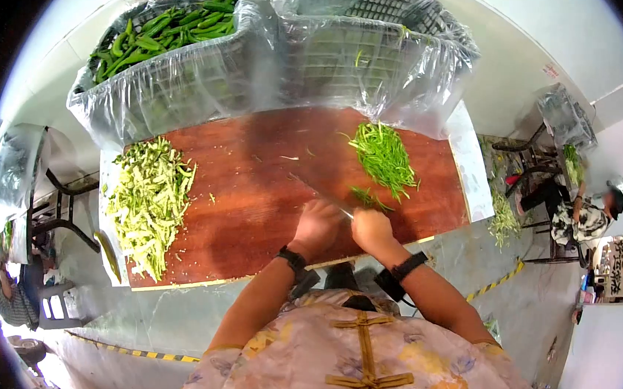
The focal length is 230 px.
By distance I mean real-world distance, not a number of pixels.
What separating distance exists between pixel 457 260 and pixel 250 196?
1455mm

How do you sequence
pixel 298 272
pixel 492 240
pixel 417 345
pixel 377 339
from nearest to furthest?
pixel 417 345, pixel 377 339, pixel 298 272, pixel 492 240

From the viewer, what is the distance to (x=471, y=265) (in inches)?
51.25

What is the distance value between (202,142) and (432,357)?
1.995 ft

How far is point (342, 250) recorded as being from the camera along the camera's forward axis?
498mm

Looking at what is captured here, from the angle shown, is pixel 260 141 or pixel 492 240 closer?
pixel 260 141

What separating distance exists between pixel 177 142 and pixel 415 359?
64.2cm

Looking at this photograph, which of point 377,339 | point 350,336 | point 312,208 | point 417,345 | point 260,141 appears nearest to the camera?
point 417,345

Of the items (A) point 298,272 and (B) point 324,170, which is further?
(B) point 324,170

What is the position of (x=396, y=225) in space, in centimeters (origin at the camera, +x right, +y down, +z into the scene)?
(21.1, 7.6, 53.3)

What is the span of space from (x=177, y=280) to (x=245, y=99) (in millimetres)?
457

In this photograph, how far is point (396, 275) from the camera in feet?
1.177

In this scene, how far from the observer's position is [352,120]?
0.557 m

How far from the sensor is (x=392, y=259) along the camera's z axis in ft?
1.210

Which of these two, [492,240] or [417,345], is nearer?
[417,345]

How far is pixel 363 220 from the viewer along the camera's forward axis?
40.5 centimetres

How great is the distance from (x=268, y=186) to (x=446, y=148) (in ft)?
1.776

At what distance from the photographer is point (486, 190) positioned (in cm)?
61.0

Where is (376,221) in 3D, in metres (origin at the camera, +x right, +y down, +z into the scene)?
(0.117, 0.049, 0.397)

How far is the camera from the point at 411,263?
35.7 cm

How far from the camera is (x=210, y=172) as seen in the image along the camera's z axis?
500mm

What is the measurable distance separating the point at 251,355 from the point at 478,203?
2.458 feet

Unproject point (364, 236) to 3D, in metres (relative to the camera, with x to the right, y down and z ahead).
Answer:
(0.096, 0.076, 0.401)
